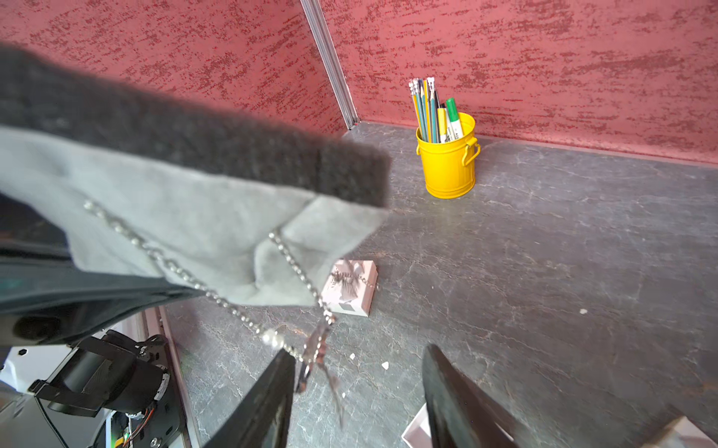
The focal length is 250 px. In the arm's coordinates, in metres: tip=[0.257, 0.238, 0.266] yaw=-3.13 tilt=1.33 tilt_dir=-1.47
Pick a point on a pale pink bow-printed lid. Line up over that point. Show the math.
Pale pink bow-printed lid: at (352, 286)
Spot straight below the gripper: (356, 362)
Error right in the image ≈ -0.080 m
Error up in the image ≈ 0.183 m
Image right, in the arm's axes = (cos(yaw), sin(yaw)) = (cos(-3.13), sin(-3.13)) = (-1.000, -0.012)
Image up, in the arm's axes = (-sin(yaw), cos(yaw)) = (0.012, -1.000)
Move = error right × image right + error up × image up = -0.080 × (-1.000, -0.012) + 0.183 × (0.012, -1.000) = (0.082, -0.182) m
Goal = tip + move = (0.257, 0.238) + (0.082, -0.182) = (0.339, 0.056) m
Distance to move = √(0.082² + (-0.182)²) = 0.200 m
Lined up already (within 0.02 m)? 0.200 ≥ 0.02, so no
